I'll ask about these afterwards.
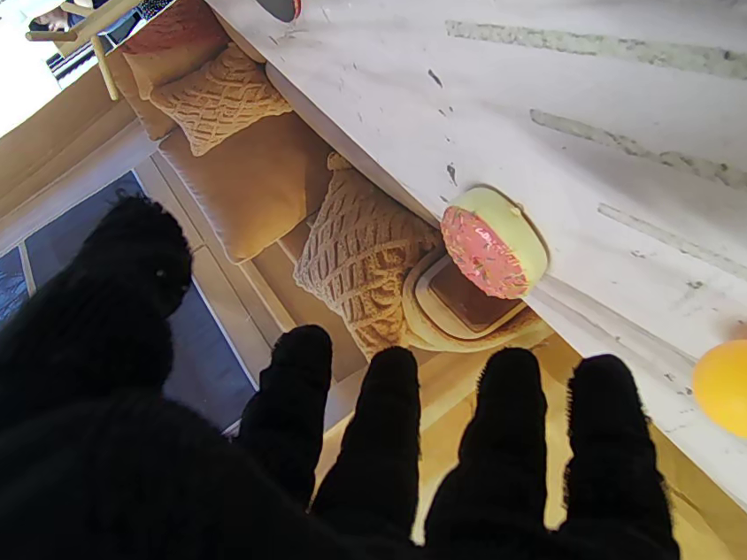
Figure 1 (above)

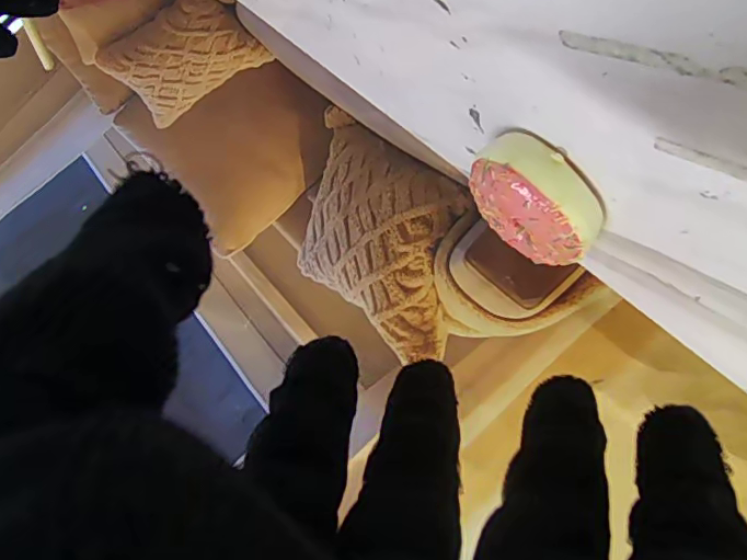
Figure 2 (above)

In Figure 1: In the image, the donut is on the right.
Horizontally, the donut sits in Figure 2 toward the right.
